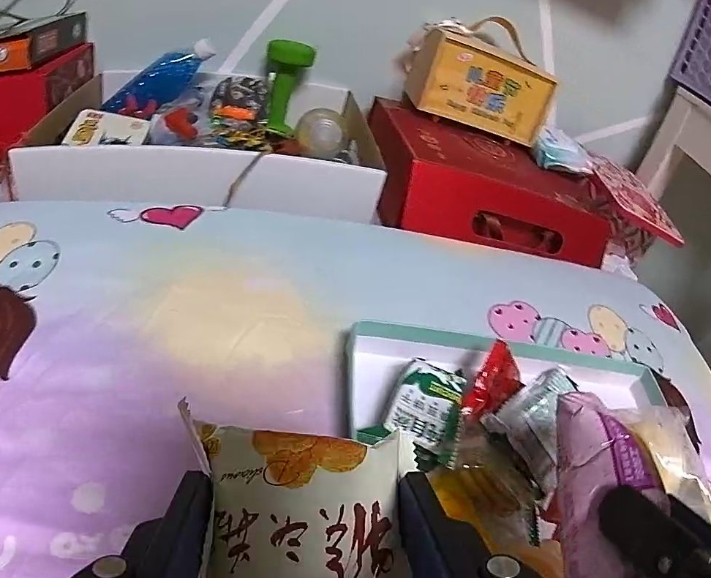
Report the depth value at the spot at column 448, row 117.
25.2 inches
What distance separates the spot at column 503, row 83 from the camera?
24.0 inches
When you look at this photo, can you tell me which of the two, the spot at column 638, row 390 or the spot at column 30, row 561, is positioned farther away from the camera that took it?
the spot at column 638, row 390
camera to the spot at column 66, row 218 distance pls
13.8 inches
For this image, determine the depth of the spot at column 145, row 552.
2.8 inches
